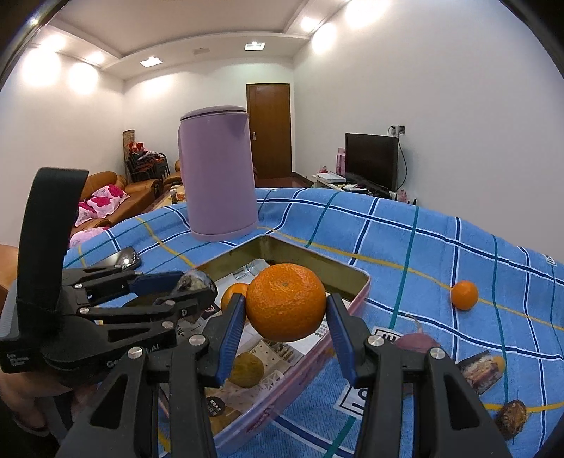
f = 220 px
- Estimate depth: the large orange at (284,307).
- approximately 10.3 centimetres
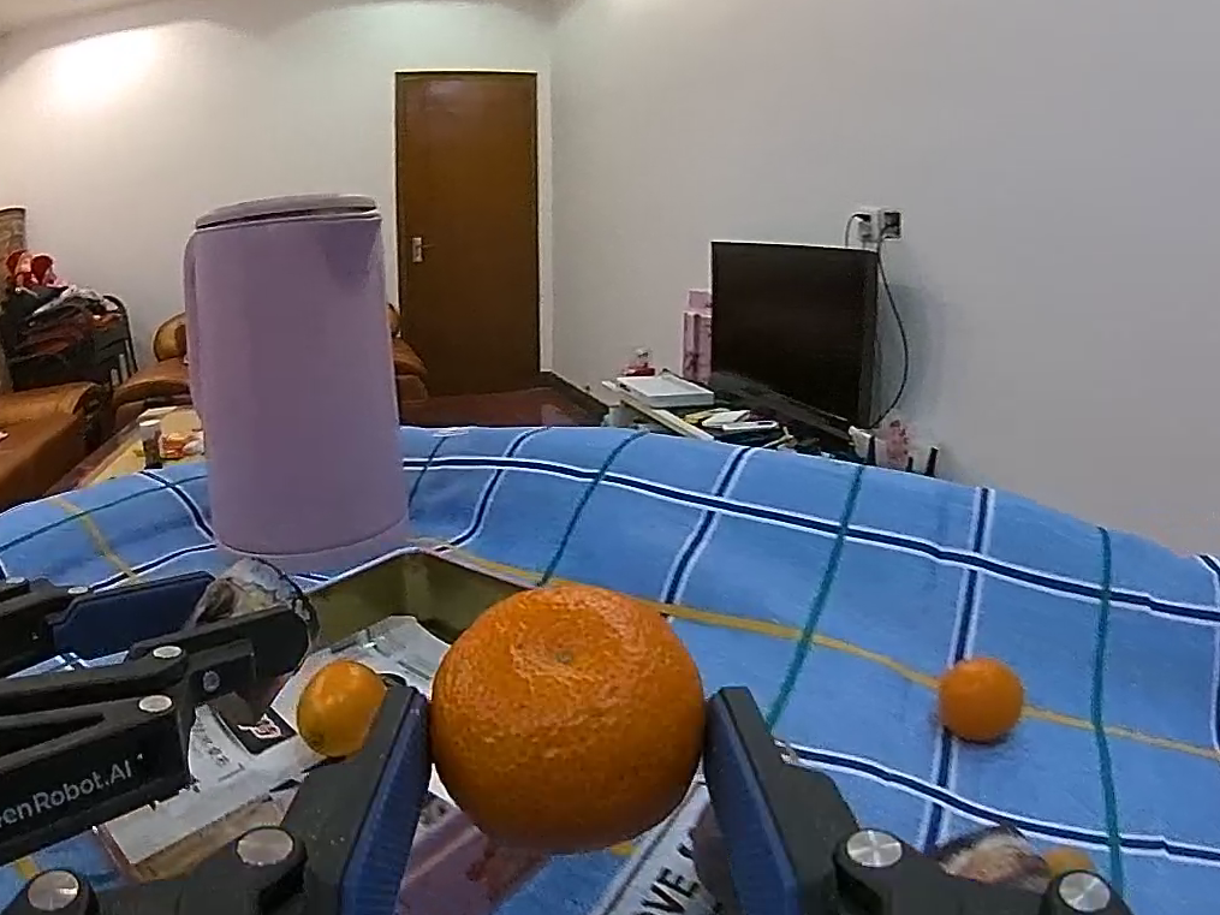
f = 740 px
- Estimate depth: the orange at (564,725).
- approximately 10.3 centimetres
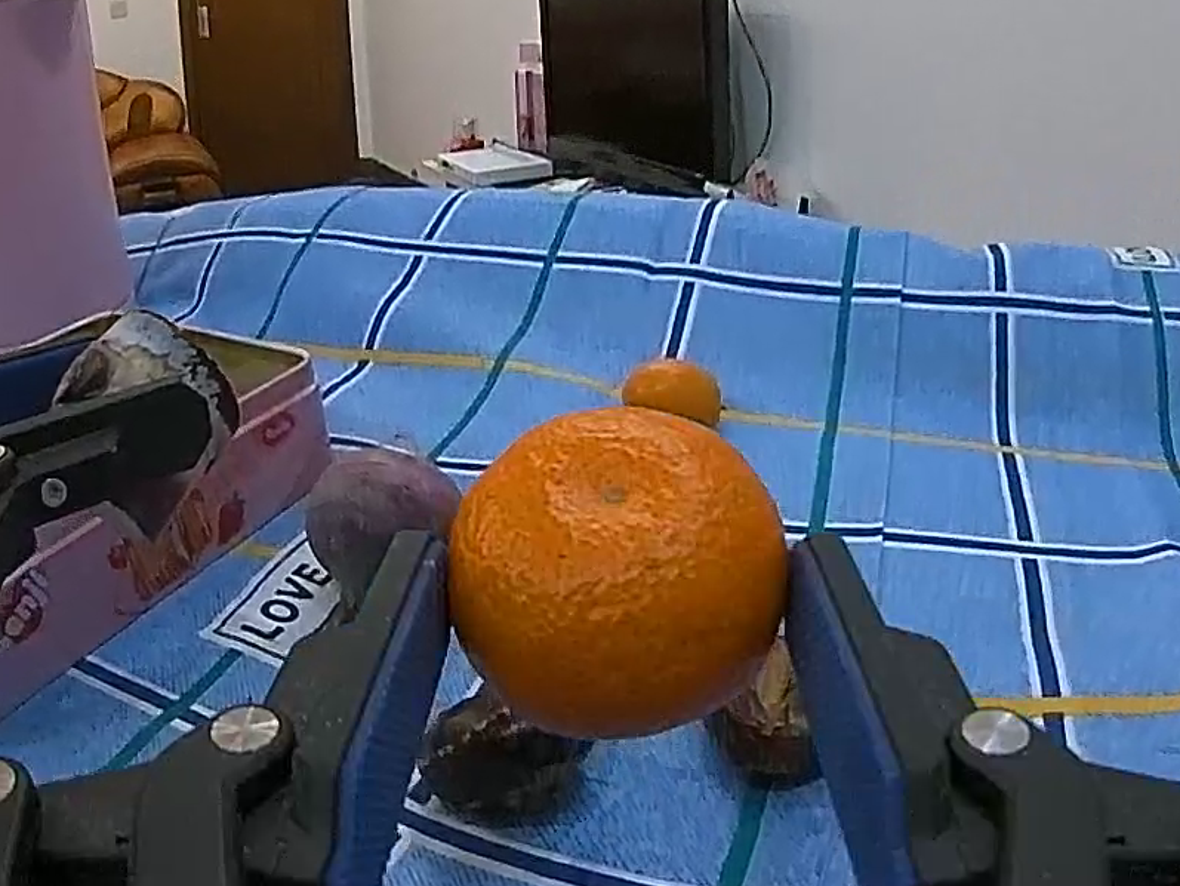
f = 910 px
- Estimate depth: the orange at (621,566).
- approximately 10.5 centimetres
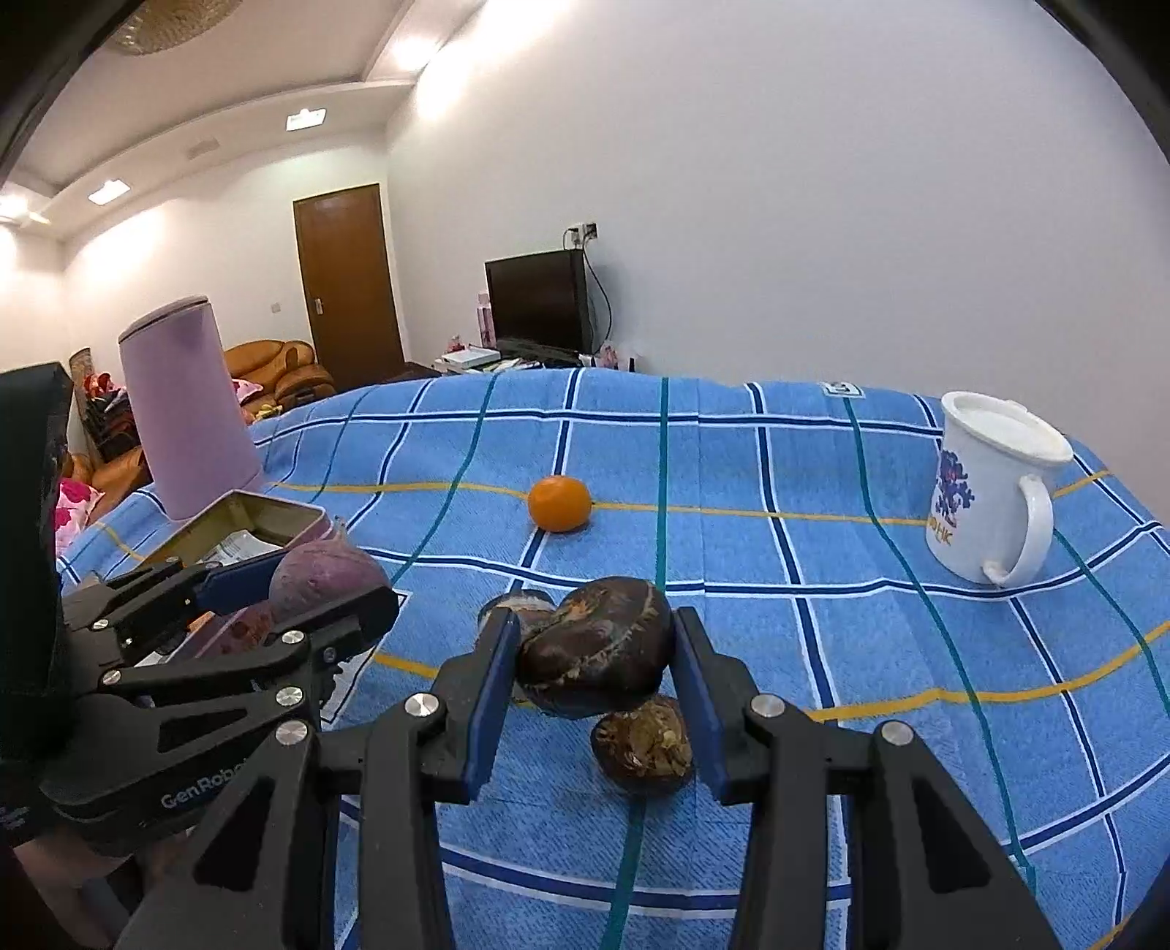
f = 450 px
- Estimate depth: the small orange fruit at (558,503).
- approximately 27.9 centimetres
